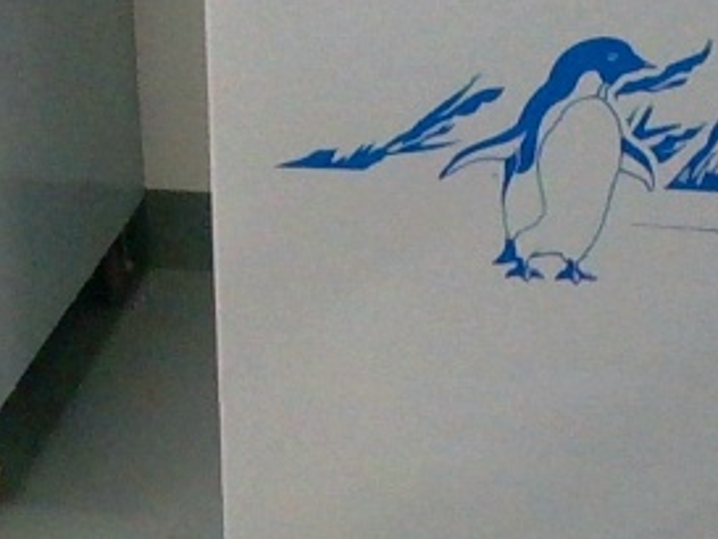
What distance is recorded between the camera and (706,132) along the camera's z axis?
516 millimetres

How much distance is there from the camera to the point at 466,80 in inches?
20.31

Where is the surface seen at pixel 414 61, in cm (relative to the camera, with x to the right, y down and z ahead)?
(2.6, -9.8, 51.4)

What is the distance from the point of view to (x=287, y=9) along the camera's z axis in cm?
50.8

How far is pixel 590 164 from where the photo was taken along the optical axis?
52.8 centimetres

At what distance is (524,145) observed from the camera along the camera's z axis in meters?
0.53

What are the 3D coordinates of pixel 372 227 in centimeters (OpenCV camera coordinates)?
(0.7, -2.1, 55.4)

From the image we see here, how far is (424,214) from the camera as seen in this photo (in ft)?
1.80

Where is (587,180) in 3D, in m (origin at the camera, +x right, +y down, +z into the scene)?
(0.113, -0.044, 0.533)

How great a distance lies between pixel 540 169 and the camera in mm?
532

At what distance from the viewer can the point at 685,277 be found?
550 millimetres

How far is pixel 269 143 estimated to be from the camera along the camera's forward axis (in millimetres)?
539

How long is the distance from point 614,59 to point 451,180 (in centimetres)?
9.6

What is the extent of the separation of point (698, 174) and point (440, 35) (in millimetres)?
144

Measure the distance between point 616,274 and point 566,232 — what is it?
36 mm
